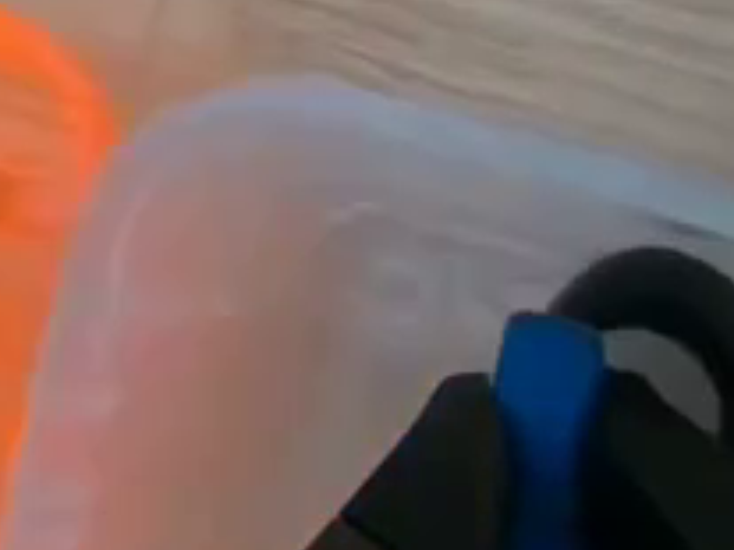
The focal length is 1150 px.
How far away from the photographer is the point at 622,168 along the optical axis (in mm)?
108

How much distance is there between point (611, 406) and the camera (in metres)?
0.10

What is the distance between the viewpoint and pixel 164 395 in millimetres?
126

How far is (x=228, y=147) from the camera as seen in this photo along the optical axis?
12.1 cm

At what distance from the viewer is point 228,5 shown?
4.75 inches

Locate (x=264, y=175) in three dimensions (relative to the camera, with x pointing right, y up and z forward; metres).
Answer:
(-0.011, 0.011, 0.121)

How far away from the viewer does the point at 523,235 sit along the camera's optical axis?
0.368ft

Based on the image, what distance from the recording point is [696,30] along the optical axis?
0.10 m

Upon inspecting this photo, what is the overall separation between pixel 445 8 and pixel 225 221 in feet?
0.11

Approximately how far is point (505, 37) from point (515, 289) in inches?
0.98

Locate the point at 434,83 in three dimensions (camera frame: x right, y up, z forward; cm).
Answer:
(0.7, 1.9, 11.3)

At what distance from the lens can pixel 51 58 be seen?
0.420 feet

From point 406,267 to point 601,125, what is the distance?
0.080ft

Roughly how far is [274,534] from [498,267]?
0.04 m

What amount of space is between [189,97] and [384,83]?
22 millimetres

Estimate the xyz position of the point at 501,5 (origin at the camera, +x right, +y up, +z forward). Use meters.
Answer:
(0.013, 0.026, 0.110)

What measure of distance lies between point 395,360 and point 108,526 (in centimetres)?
3.8

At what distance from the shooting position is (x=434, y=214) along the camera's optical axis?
0.12 m
